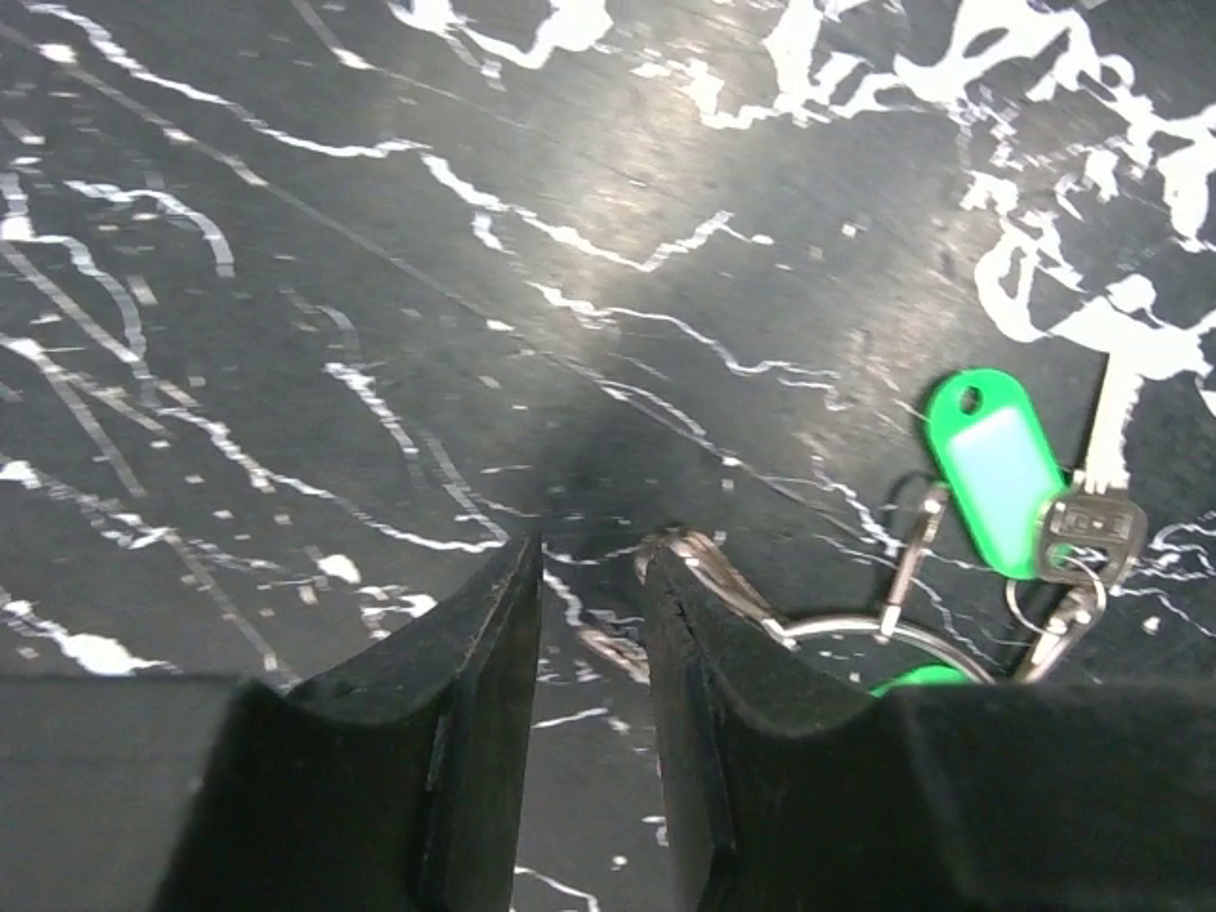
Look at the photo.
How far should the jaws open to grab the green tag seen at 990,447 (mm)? 22
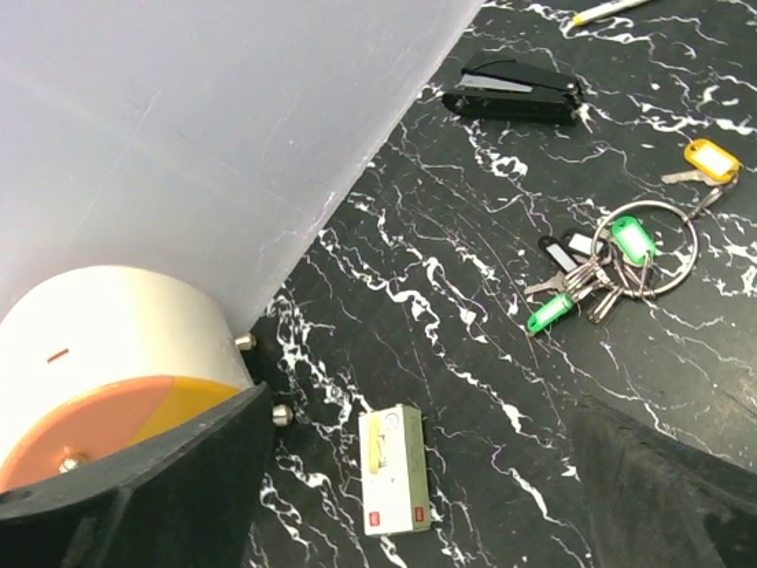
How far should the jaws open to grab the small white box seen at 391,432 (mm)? 60
